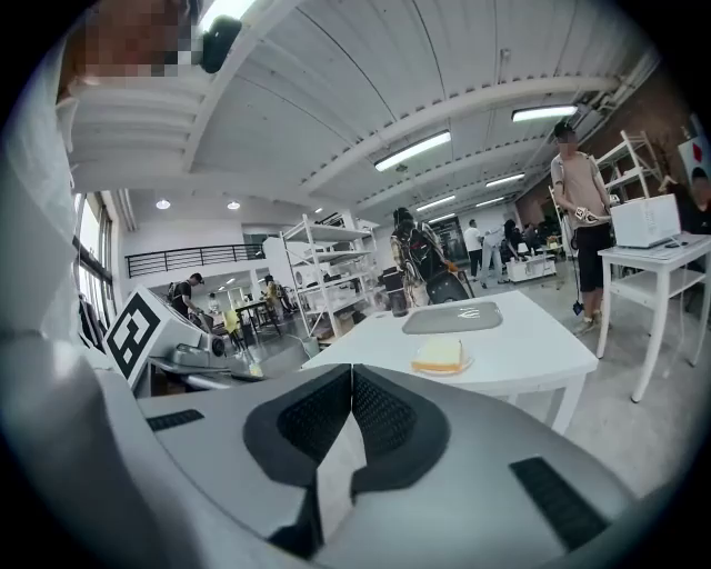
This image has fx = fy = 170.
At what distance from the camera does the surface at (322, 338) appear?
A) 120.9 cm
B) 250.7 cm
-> B
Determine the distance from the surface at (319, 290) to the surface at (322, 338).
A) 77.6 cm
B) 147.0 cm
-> A
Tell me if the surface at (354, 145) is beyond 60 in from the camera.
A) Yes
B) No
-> A
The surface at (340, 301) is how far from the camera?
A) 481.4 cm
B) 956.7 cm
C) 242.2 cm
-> C
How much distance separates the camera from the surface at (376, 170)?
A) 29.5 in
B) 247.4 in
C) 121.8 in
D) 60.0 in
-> C
